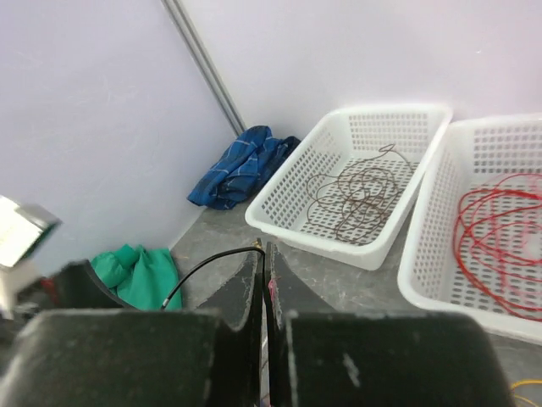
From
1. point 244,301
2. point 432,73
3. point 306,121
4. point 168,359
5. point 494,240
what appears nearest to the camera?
point 168,359

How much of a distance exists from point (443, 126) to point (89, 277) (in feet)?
1.79

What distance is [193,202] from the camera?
2.748ft

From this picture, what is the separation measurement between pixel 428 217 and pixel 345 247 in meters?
0.12

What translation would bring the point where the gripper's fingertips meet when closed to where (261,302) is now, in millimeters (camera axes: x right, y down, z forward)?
(0, 5, -63)

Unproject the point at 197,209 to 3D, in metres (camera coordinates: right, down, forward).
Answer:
(-0.191, 0.013, 0.885)

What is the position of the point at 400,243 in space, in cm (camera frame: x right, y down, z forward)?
(21.6, 6.5, 54.1)

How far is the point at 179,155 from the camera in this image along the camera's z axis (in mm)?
853

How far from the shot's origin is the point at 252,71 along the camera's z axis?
0.80 metres

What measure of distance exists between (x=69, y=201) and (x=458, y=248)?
0.73m

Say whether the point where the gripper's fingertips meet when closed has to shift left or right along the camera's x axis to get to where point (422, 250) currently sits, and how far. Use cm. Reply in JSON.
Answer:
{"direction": "right", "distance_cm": 19.9}

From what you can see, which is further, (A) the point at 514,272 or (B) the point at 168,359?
(A) the point at 514,272

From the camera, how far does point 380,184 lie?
649mm

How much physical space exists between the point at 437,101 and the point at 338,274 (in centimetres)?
35.7

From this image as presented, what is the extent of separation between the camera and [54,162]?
0.65 metres

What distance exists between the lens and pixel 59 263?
688mm

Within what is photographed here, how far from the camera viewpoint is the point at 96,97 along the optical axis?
0.69 meters

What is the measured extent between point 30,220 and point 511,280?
530 mm

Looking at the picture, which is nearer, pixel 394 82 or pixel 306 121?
pixel 394 82

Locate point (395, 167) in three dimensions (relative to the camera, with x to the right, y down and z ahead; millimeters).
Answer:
(255, -74, 666)

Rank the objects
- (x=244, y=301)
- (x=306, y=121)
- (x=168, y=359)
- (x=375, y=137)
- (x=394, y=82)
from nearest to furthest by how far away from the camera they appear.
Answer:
(x=168, y=359), (x=244, y=301), (x=394, y=82), (x=375, y=137), (x=306, y=121)

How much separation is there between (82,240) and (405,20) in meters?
0.75

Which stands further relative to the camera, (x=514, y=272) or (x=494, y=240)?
(x=494, y=240)

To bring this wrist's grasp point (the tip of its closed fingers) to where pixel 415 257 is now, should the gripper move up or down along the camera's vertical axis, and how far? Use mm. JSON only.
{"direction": "down", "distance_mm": 45}

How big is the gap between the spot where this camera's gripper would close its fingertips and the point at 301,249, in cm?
48.2

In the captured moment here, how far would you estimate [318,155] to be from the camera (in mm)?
708

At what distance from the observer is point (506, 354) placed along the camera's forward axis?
0.38 m
